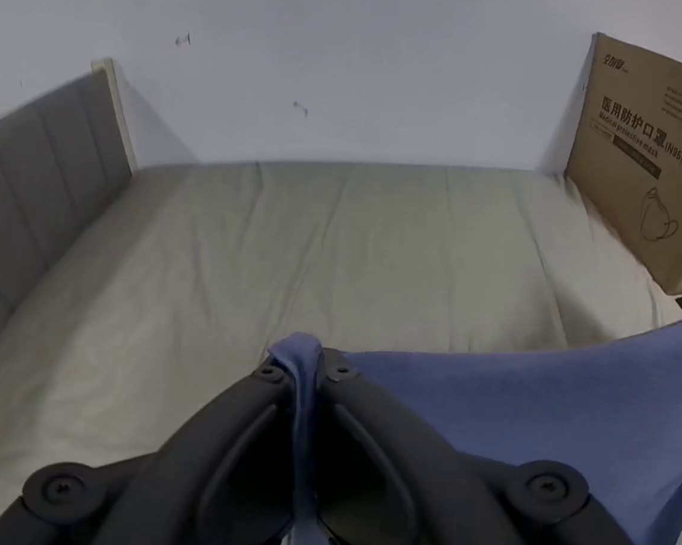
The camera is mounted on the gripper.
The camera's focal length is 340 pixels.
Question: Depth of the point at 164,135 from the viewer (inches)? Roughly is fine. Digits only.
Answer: 36

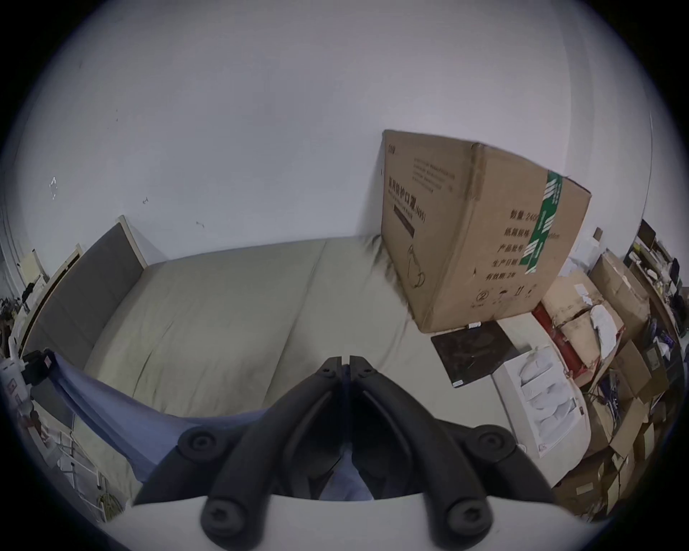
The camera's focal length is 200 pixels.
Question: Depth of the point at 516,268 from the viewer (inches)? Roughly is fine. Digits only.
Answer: 16

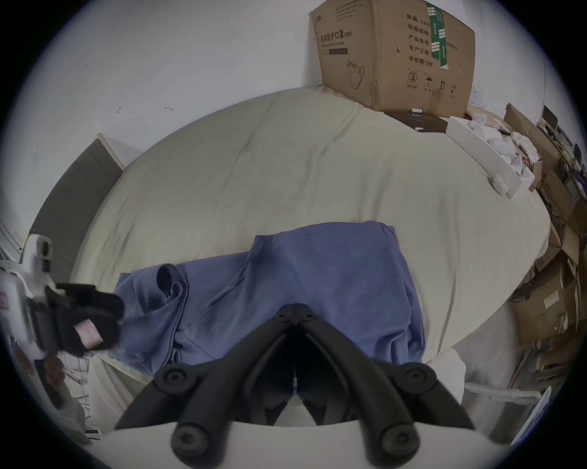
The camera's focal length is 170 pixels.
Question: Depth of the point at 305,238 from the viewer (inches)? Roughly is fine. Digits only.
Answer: 7

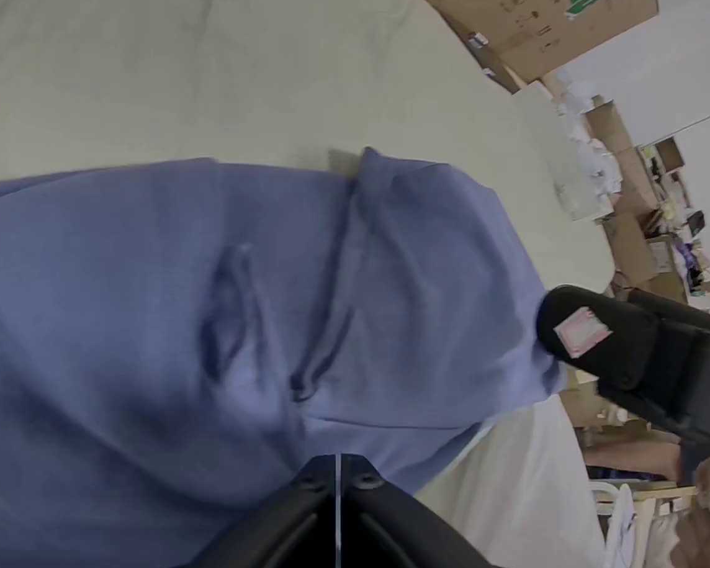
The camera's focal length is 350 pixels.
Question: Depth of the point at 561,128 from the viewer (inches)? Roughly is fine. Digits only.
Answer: 22

